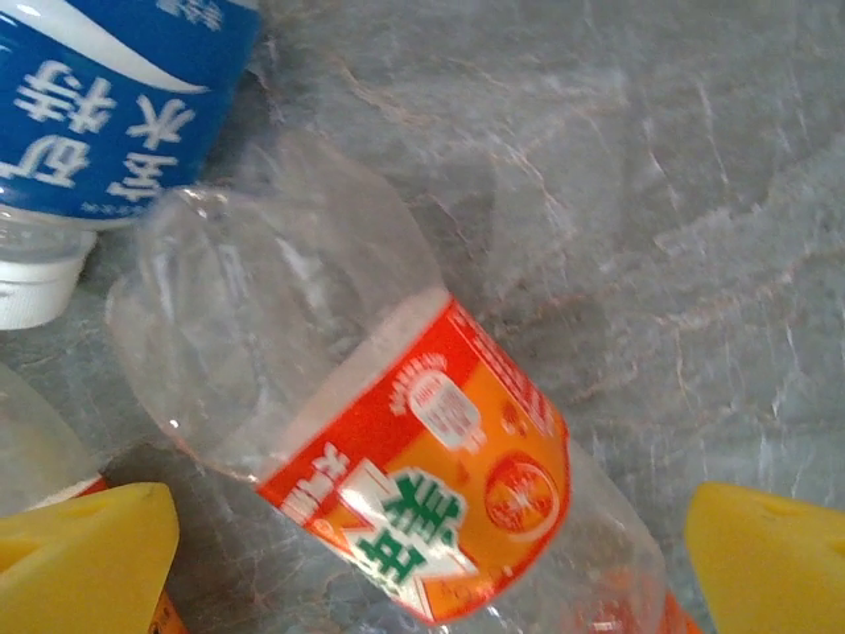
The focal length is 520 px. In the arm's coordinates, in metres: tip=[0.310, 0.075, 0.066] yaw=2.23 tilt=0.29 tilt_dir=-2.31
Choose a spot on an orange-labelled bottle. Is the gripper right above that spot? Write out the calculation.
Orange-labelled bottle: at (423, 489)
Where the gripper would land: (430, 506)
Error right in the image ~ -0.002 m
Error up in the image ~ 0.006 m
Image right, in the arm's axes = (cos(yaw), sin(yaw)) = (cos(2.23), sin(2.23)) = (-0.612, 0.790)
Image up, in the arm's axes = (-sin(yaw), cos(yaw)) = (-0.790, -0.612)
Move = error right * image right + error up * image up = -0.002 * (-0.612, 0.790) + 0.006 * (-0.790, -0.612) = (-0.004, -0.005) m
Goal = tip + move = (0.310, 0.075) + (-0.004, -0.005) = (0.306, 0.070) m
Distance to move = sqrt((-0.004)**2 + (-0.005)**2) = 0.006 m
Lined up (within 0.02 m)? 0.006 < 0.02, so yes
